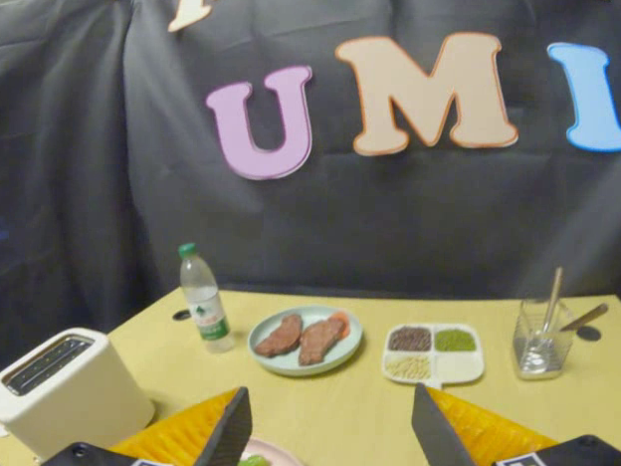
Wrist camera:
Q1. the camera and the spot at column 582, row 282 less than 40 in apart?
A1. Yes.

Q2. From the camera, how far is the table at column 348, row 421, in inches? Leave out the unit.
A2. 14.2

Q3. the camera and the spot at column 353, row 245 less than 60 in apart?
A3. Yes.

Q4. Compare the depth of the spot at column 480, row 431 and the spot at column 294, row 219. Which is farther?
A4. spot at column 294, row 219

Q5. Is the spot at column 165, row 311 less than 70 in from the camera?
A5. Yes.

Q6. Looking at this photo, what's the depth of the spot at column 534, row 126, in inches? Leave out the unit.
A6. 19.6

